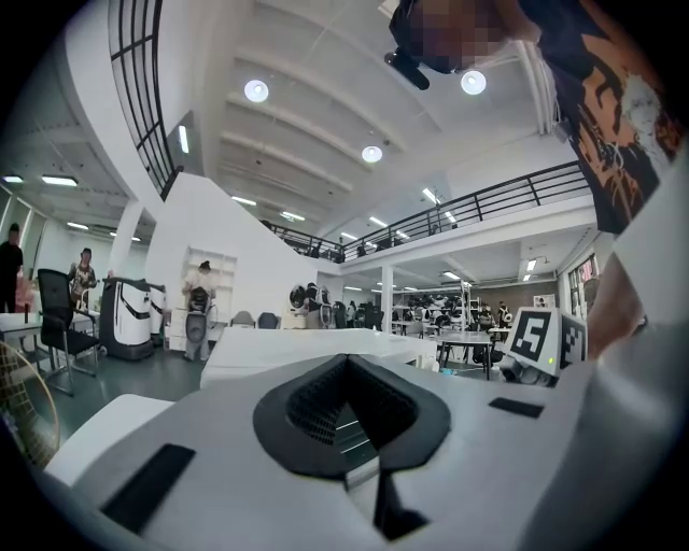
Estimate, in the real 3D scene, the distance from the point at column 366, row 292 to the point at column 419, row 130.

~22.0 feet

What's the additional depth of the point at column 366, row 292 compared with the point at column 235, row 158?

~11.2 feet

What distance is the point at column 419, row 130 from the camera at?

~11.4 feet

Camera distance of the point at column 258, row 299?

~11.0 feet

